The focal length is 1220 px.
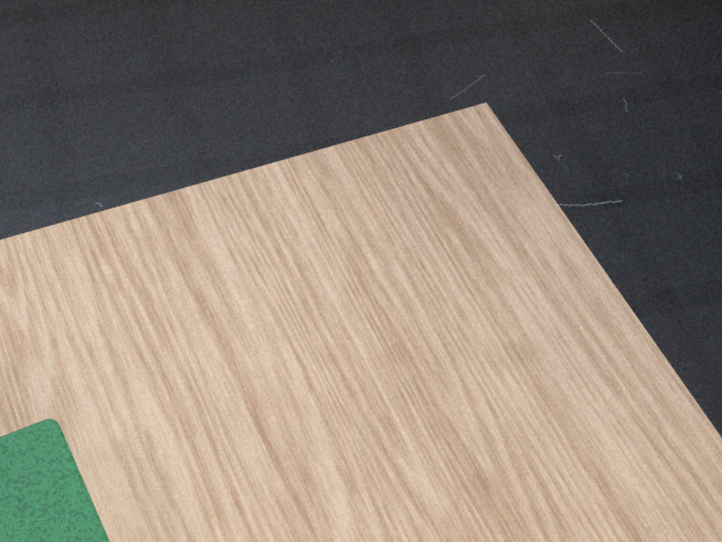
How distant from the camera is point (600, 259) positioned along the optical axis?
48.7 centimetres

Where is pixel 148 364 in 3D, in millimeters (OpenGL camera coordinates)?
(-77, -34, -442)

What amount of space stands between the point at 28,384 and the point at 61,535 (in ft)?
0.280

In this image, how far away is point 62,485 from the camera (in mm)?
372

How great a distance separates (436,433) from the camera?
17.02 inches

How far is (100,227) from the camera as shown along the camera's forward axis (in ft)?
1.569

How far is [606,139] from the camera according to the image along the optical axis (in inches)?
20.78

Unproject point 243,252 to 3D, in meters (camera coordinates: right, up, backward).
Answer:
(-0.046, 0.007, -0.476)

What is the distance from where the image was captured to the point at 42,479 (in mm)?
373

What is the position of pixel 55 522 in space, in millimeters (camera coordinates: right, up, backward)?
(-92, -75, -364)

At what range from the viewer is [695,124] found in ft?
1.763

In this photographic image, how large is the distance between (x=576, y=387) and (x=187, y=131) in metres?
0.194

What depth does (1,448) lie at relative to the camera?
37.8 centimetres

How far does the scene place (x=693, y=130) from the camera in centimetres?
53.5
